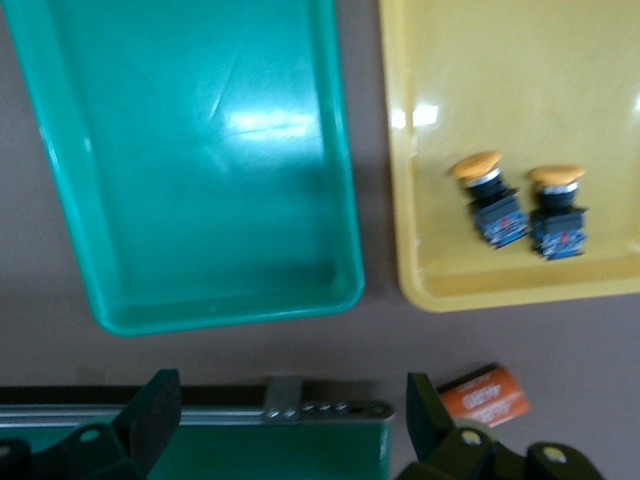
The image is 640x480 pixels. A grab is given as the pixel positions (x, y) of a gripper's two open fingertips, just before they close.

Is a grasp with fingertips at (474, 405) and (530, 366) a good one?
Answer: No

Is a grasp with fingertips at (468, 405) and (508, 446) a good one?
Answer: No

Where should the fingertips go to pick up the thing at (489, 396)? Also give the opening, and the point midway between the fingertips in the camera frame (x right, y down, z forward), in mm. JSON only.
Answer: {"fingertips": [[446, 408], [523, 382]], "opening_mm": 82, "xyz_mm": [165, 157, 392]}

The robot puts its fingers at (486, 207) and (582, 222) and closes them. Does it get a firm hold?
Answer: No

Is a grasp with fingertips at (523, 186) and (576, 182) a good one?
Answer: Yes

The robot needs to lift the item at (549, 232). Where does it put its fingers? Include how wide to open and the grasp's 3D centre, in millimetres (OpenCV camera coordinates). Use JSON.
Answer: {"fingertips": [[538, 259], [571, 161]], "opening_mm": 90, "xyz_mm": [208, -27, 345]}

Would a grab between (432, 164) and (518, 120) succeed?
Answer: No

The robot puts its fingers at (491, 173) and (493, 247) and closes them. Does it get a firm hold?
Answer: No

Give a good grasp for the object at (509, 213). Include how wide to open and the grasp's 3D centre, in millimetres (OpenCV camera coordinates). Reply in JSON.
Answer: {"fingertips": [[458, 213], [520, 183]], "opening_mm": 59, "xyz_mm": [148, -38, 342]}

